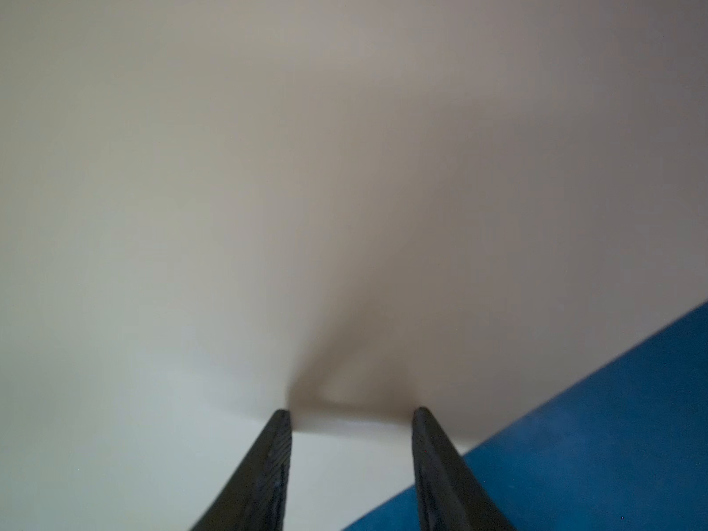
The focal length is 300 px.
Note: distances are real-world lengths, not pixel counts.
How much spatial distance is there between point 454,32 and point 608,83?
39 millimetres

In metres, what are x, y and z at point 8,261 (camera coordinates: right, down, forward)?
(-0.104, -0.001, 0.085)

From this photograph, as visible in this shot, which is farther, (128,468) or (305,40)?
(128,468)

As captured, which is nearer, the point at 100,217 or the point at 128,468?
the point at 100,217

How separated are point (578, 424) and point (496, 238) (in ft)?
0.20

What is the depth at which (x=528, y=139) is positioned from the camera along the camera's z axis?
0.08 m

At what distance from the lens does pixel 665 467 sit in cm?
9.8

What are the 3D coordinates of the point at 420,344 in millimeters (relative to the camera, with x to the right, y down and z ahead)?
(20, 22, 91)

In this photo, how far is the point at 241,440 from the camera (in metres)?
0.10

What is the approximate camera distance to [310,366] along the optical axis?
0.09 metres

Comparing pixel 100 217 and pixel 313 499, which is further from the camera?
pixel 313 499

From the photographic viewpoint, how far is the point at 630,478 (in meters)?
0.10

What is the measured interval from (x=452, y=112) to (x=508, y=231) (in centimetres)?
3.3

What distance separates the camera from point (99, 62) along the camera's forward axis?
73 millimetres

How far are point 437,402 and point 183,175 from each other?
3.85 inches

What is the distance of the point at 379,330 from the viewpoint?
0.295 feet

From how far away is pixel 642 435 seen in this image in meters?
0.10

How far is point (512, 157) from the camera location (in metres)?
0.08

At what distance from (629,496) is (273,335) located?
4.90 inches

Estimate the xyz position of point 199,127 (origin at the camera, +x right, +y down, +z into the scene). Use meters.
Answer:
(-0.041, -0.034, 0.076)

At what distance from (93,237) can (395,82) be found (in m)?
0.09
